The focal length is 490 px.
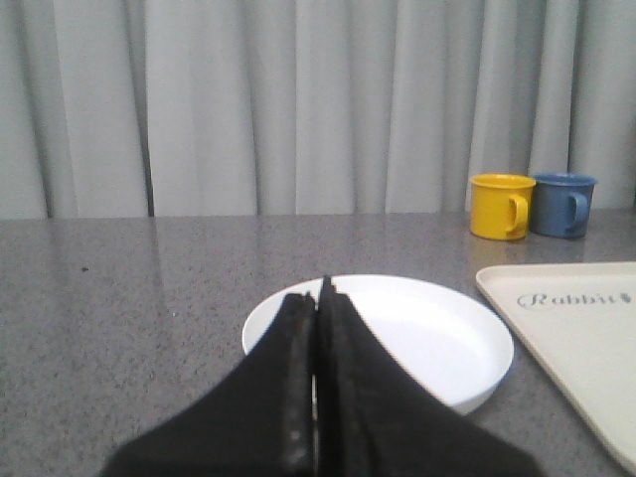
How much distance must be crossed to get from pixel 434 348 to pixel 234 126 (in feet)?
1.465

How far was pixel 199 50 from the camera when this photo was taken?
0.657 m

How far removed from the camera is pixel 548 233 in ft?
2.040

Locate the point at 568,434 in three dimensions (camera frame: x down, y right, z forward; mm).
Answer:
(118, 136, 266)

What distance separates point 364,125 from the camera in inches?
27.84

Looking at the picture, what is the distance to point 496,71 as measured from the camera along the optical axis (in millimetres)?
683

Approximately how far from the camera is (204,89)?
671 mm

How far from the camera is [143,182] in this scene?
71.0 centimetres

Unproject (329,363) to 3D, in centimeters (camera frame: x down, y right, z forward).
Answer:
(2.8, 0.2, 9.4)

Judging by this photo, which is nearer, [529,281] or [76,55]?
[529,281]

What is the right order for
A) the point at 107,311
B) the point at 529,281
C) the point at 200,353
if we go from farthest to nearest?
the point at 529,281 → the point at 107,311 → the point at 200,353

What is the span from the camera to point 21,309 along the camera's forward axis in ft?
1.417

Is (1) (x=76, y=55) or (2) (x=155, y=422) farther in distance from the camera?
(1) (x=76, y=55)

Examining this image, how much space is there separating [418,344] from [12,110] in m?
0.619

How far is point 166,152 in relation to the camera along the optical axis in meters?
0.693

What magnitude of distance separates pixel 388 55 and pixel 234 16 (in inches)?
8.47

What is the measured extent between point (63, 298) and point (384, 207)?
0.451m

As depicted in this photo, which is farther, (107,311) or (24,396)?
(107,311)

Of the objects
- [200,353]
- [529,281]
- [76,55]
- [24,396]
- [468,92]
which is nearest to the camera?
[24,396]

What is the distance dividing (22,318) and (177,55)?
39.2 centimetres

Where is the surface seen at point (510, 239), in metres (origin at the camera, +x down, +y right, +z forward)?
(0.029, 0.237, 0.605)

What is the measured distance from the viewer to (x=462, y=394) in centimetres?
30.2

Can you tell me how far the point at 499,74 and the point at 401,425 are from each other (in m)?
0.701
